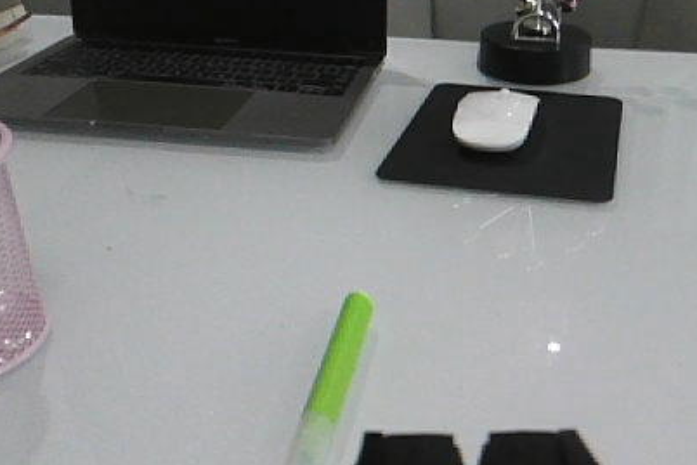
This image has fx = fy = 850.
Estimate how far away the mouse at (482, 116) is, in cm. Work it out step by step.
Actual size ~ 5.7 cm
Edges: (456, 110), (529, 128)
Size in the image = sqrt((529 - 456)**2 + (128 - 110)**2) = 75 px
Depth = focal length * actual size / size in the image = 850 * 5.7 / 75 = 64.6 cm
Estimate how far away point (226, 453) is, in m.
0.355
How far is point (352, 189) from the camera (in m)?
0.573
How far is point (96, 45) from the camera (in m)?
0.797
